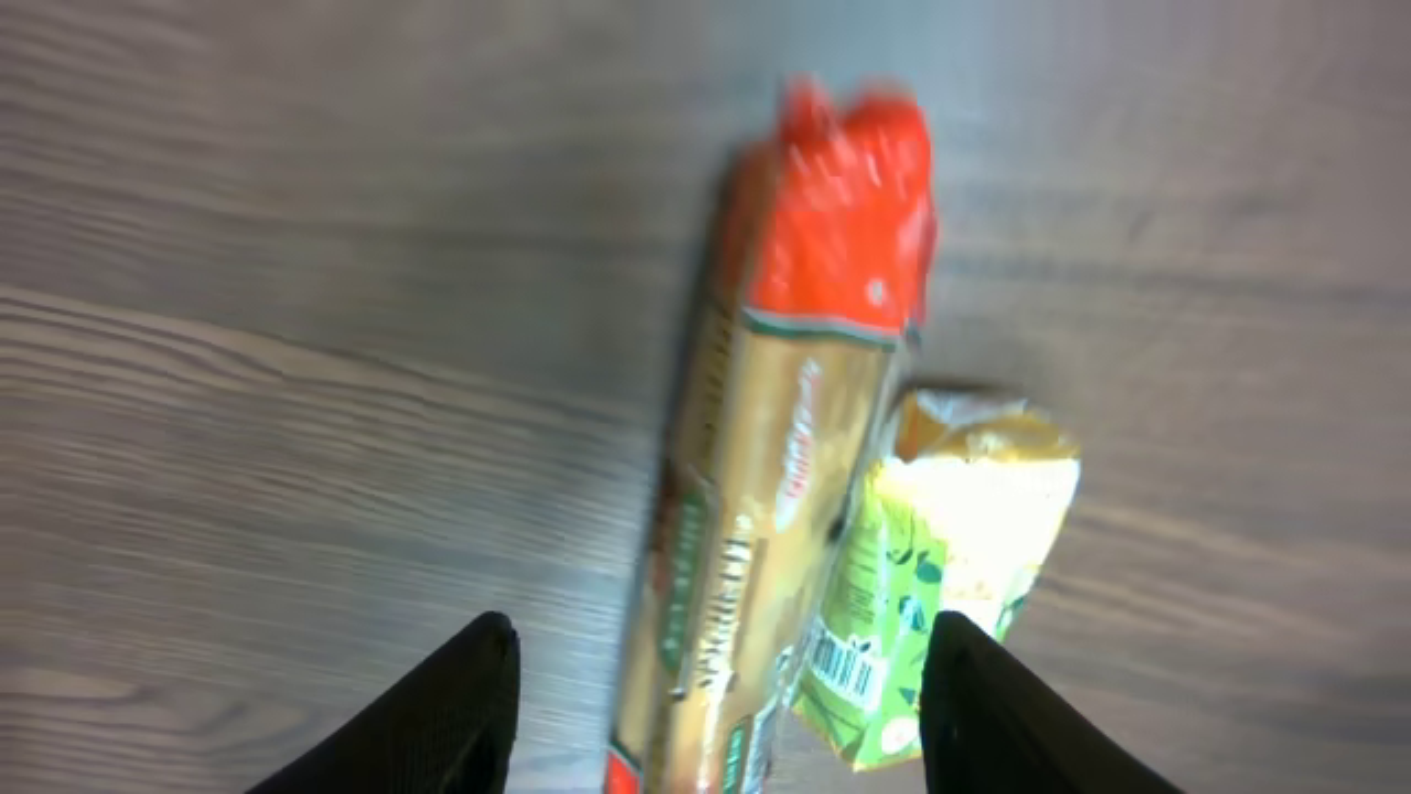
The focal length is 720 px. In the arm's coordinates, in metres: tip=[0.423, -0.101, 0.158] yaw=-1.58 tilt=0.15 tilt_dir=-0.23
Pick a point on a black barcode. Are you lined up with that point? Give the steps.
Black barcode: at (845, 669)
Spot straight below the gripper: (693, 379)
Offset right in the picture ≈ 0.053 m
Offset up in the picture ≈ -0.104 m
Picture right, in the arm's axes = (cos(yaw), sin(yaw)) = (cos(-1.58), sin(-1.58)) = (-0.009, -1.000)
Picture up, in the arm's axes = (-sin(yaw), cos(yaw)) = (1.000, -0.009)
Move = offset right * picture right + offset up * picture up = 0.053 * (-0.009, -1.000) + (-0.104) * (1.000, -0.009) = (-0.104, -0.052) m
New position = tip + move = (0.423, -0.101) + (-0.104, -0.052) = (0.319, -0.153) m
Distance to move = sqrt((-0.104)^2 + (-0.052)^2) = 0.116 m
Lined up (within 0.02 m)? 0.116 >= 0.02, so no
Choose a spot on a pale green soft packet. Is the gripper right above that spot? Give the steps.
Pale green soft packet: at (962, 503)
Spot straight below the gripper: (693, 379)
Offset right in the picture ≈ 0.088 m
Offset up in the picture ≈ -0.042 m
Picture right, in the arm's axes = (cos(yaw), sin(yaw)) = (cos(-1.58), sin(-1.58)) = (-0.009, -1.000)
Picture up, in the arm's axes = (-sin(yaw), cos(yaw)) = (1.000, -0.009)
Move = offset right * picture right + offset up * picture up = 0.088 * (-0.009, -1.000) + (-0.042) * (1.000, -0.009) = (-0.043, -0.088) m
New position = tip + move = (0.423, -0.101) + (-0.043, -0.088) = (0.380, -0.189) m
Distance to move = sqrt((-0.043)^2 + (-0.088)^2) = 0.098 m
Lined up (within 0.02 m)? 0.098 >= 0.02, so no
